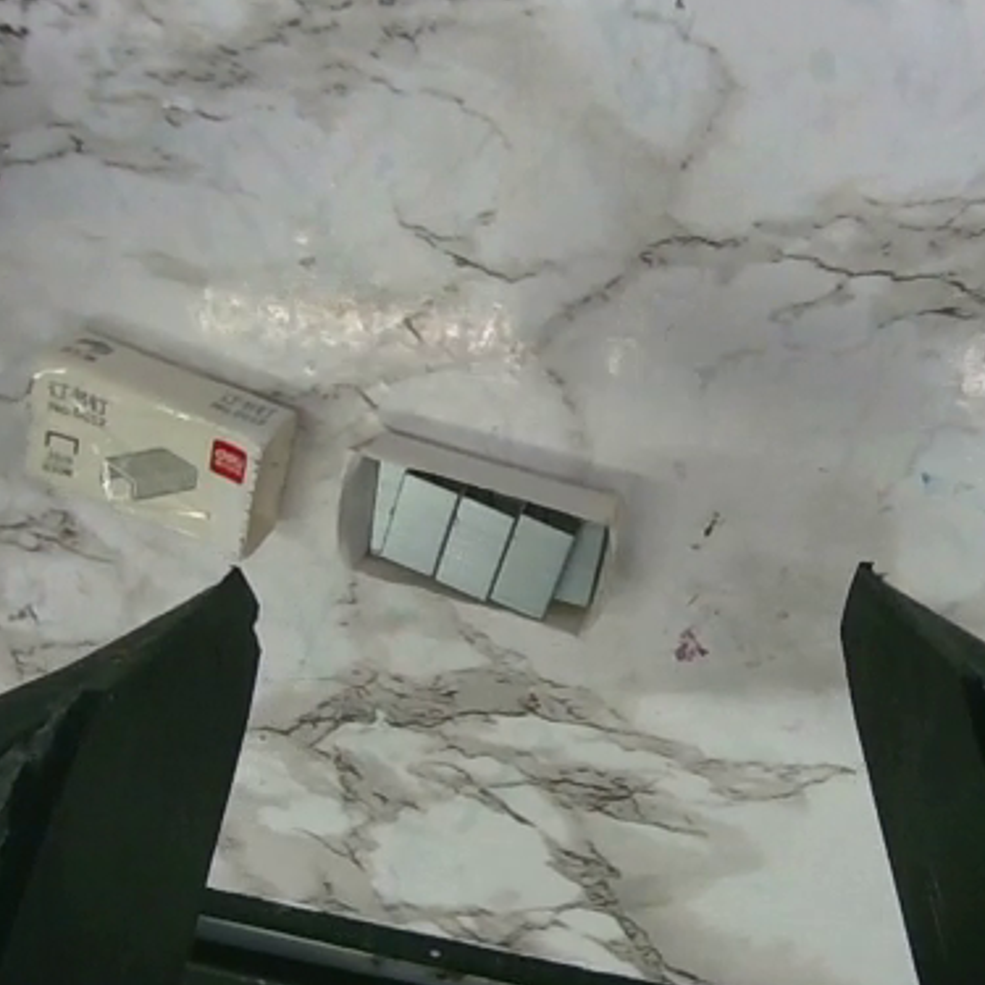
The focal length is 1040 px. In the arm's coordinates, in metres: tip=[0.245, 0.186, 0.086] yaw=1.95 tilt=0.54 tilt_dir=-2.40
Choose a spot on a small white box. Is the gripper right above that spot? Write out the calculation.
Small white box: at (164, 447)
Spot straight below the gripper: (632, 444)
Error right in the picture ~ -0.098 m
Error up in the picture ~ -0.001 m
Picture right, in the arm's axes = (cos(yaw), sin(yaw)) = (cos(1.95), sin(1.95)) = (-0.370, 0.929)
Picture up, in the arm's axes = (-sin(yaw), cos(yaw)) = (-0.929, -0.370)
Move = error right * picture right + error up * picture up = -0.098 * (-0.370, 0.929) + (-0.001) * (-0.929, -0.370) = (0.037, -0.091) m
Goal = tip + move = (0.245, 0.186) + (0.037, -0.091) = (0.282, 0.095) m
Distance to move = sqrt(0.037**2 + (-0.091)**2) = 0.098 m
Lined up (within 0.02 m)? 0.098 >= 0.02, so no
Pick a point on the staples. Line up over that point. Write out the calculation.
Staples: at (481, 539)
Spot straight below the gripper: (632, 444)
Error right in the picture ~ -0.030 m
Error up in the picture ~ -0.018 m
Picture right, in the arm's axes = (cos(yaw), sin(yaw)) = (cos(1.95), sin(1.95)) = (-0.370, 0.929)
Picture up, in the arm's axes = (-sin(yaw), cos(yaw)) = (-0.929, -0.370)
Move = error right * picture right + error up * picture up = -0.030 * (-0.370, 0.929) + (-0.018) * (-0.929, -0.370) = (0.028, -0.021) m
Goal = tip + move = (0.245, 0.186) + (0.028, -0.021) = (0.273, 0.165) m
Distance to move = sqrt(0.028**2 + (-0.021)**2) = 0.035 m
Lined up before moving (within 0.02 m)? 0.035 >= 0.02, so no
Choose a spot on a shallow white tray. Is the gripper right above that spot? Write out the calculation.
Shallow white tray: at (366, 495)
Spot straight below the gripper: (632, 444)
Error right in the picture ~ -0.054 m
Error up in the picture ~ -0.010 m
Picture right, in the arm's axes = (cos(yaw), sin(yaw)) = (cos(1.95), sin(1.95)) = (-0.370, 0.929)
Picture up, in the arm's axes = (-sin(yaw), cos(yaw)) = (-0.929, -0.370)
Move = error right * picture right + error up * picture up = -0.054 * (-0.370, 0.929) + (-0.010) * (-0.929, -0.370) = (0.029, -0.046) m
Goal = tip + move = (0.245, 0.186) + (0.029, -0.046) = (0.274, 0.140) m
Distance to move = sqrt(0.029**2 + (-0.046)**2) = 0.054 m
Lined up (within 0.02 m)? 0.054 >= 0.02, so no
